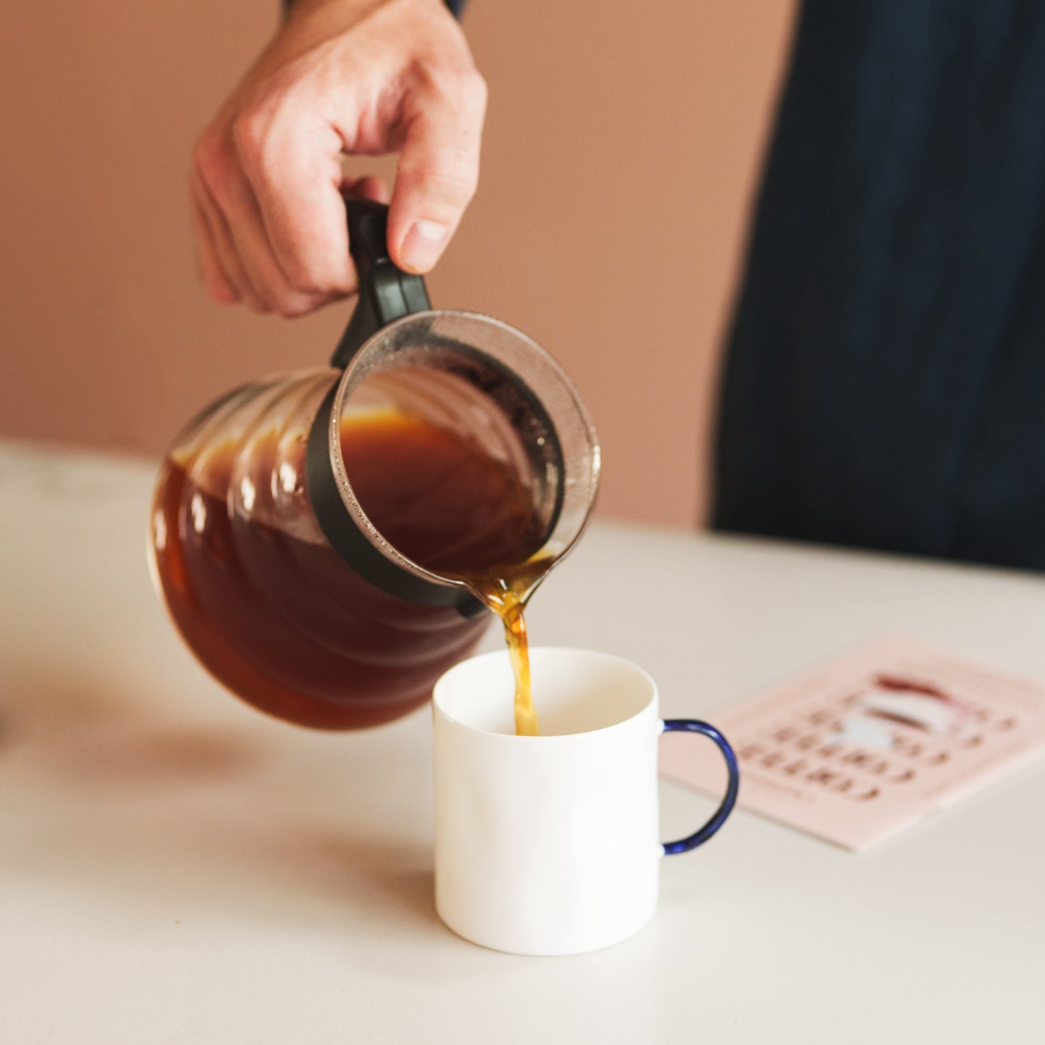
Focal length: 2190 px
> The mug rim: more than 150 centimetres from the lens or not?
no
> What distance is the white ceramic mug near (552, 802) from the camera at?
71.5 centimetres.
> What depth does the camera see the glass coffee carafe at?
I'd estimate 79.9 centimetres.
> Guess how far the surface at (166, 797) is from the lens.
84.3 centimetres from the camera.
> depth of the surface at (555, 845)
I'd estimate 72.0 centimetres.
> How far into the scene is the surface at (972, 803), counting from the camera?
Somewhere near 83.6 centimetres.
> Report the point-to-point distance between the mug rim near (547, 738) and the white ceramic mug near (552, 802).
Around 2.3 centimetres, point to point.
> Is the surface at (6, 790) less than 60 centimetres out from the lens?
no
